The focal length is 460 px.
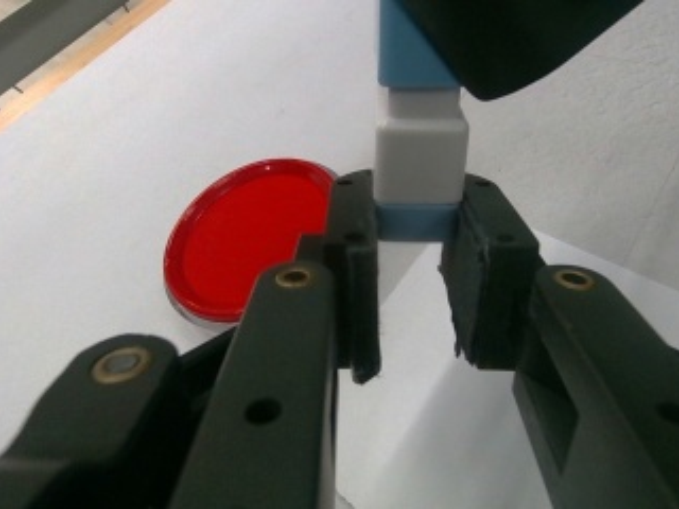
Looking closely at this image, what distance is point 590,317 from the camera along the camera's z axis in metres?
0.07

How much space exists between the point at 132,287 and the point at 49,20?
68.97 inches

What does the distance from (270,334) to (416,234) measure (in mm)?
44

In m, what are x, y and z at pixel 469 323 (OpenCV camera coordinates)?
(0.026, 0.014, 0.089)

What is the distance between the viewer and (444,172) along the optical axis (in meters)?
0.09

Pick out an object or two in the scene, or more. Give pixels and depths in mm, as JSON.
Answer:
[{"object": "red dish", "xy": [242, 232], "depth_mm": 187}]

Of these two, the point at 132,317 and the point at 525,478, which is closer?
the point at 525,478

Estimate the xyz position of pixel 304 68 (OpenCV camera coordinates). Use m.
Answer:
(-0.019, -0.106, 0.264)

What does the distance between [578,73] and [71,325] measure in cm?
24.7

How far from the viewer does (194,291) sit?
0.18 m

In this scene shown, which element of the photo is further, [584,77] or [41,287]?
[41,287]

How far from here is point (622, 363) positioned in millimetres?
56

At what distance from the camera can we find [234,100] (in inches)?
10.58

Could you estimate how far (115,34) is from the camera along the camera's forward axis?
0.43 m

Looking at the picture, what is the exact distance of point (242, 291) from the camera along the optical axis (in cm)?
16.9

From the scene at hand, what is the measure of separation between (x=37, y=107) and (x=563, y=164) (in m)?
0.36

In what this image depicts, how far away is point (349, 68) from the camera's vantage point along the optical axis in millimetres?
250

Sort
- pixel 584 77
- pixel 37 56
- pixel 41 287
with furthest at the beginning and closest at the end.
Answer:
pixel 37 56
pixel 41 287
pixel 584 77
